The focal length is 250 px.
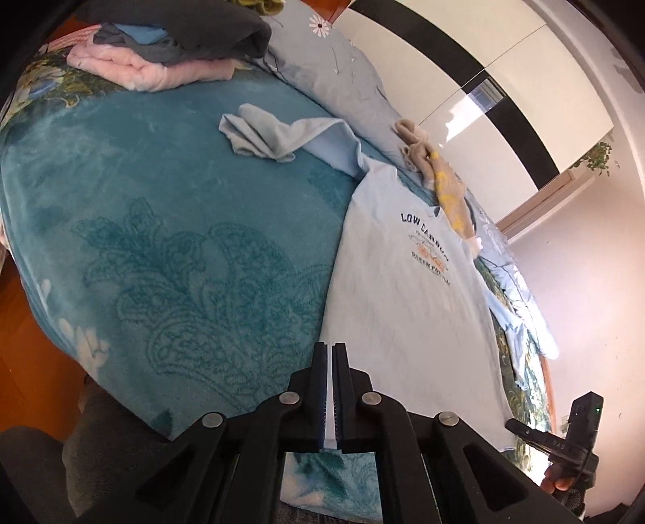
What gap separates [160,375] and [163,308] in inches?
1.47

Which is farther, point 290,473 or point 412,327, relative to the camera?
point 412,327

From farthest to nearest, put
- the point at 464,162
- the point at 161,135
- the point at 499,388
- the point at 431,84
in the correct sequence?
the point at 464,162, the point at 431,84, the point at 499,388, the point at 161,135

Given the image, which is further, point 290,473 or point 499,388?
point 499,388

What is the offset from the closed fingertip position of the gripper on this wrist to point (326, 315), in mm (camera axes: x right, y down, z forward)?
(0, -12, 52)

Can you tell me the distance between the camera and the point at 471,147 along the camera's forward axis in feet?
4.68

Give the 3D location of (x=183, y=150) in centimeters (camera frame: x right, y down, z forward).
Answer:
(-13.1, -12.2, 17.4)

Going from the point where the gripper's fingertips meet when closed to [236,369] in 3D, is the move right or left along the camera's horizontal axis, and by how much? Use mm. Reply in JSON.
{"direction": "left", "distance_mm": 51}

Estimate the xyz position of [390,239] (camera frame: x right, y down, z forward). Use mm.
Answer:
(80, -56, 302)

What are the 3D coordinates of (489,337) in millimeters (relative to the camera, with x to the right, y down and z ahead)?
(275, 91, 347)

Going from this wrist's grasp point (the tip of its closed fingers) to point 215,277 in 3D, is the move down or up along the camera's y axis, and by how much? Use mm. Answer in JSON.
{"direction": "up", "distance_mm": 39}

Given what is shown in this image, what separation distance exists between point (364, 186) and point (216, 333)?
11.15 inches

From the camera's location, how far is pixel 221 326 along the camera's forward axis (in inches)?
5.23

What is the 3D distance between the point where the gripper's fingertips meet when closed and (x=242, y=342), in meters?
0.05

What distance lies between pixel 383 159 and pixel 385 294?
42.8 cm

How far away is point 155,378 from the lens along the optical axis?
9.7 cm

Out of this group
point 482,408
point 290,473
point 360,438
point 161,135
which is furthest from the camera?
point 482,408

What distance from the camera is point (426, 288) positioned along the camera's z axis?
29.8 centimetres

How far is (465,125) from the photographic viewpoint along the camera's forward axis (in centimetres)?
134.2

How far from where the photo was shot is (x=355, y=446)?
0.06 m

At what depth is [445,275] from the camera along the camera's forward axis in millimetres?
359

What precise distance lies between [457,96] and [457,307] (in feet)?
5.95

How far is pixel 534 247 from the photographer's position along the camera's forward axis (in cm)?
236.5

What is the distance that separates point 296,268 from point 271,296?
0.04 m

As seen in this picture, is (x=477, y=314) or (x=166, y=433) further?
(x=477, y=314)

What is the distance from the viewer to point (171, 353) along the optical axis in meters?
0.11

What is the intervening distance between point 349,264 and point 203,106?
0.28 meters
